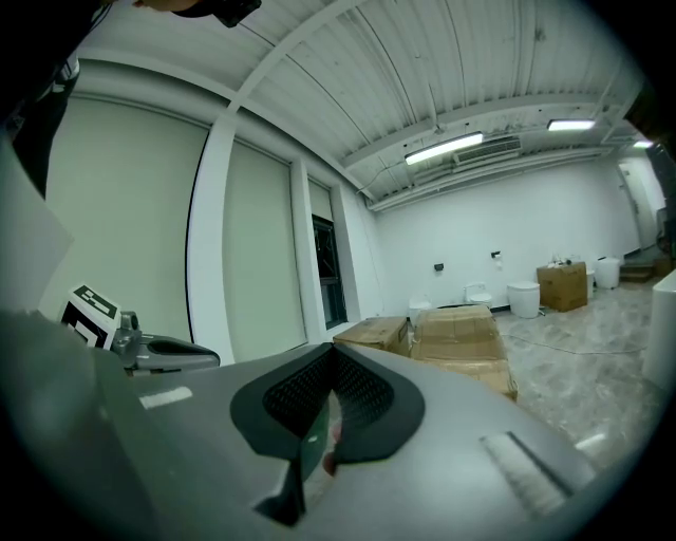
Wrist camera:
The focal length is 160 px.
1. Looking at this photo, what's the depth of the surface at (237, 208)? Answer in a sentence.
The surface at (237, 208) lies at roughly 1.20 m from the camera.
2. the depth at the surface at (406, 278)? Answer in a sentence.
From the lens, the surface at (406, 278) is about 3.07 m away.
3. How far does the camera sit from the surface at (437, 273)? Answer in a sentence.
In camera coordinates, the surface at (437, 273) has a depth of 2.74 m.
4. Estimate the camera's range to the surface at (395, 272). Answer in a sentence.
By my estimate, the surface at (395, 272) is 3.19 m from the camera.
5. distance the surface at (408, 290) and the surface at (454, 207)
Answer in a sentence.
The surface at (408, 290) and the surface at (454, 207) sit about 1.86 m from each other.
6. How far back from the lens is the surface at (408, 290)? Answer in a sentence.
The depth of the surface at (408, 290) is 3.04 m.
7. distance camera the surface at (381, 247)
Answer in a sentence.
The camera's distance to the surface at (381, 247) comes out to 3.33 m.
